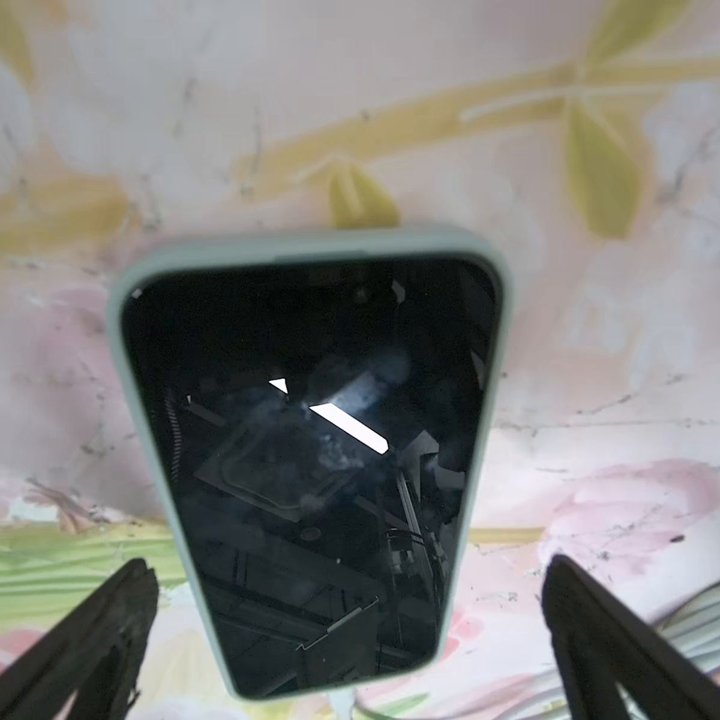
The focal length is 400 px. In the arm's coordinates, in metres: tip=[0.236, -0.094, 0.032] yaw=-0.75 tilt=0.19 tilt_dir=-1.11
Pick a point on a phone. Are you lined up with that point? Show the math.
Phone: pixel (305, 353)
Going straight down, the gripper lands at: (340, 527)
Gap right in the image ≈ -0.007 m
Gap up in the image ≈ 0.050 m
Image right, in the arm's axes = (cos(yaw), sin(yaw)) = (cos(-0.75), sin(-0.75)) = (0.732, -0.682)
Image up, in the arm's axes = (-sin(yaw), cos(yaw)) = (0.682, 0.732)
Move = gap right × image right + gap up × image up = -0.007 × (0.732, -0.682) + 0.050 × (0.682, 0.732) = (0.029, 0.041) m
Goal = tip + move = (0.236, -0.094) + (0.029, 0.041) = (0.265, -0.053) m
Length of the move = √(0.029² + 0.041²) = 0.050 m
Lined up (within 0.02 m)? 0.050 ≥ 0.02, so no
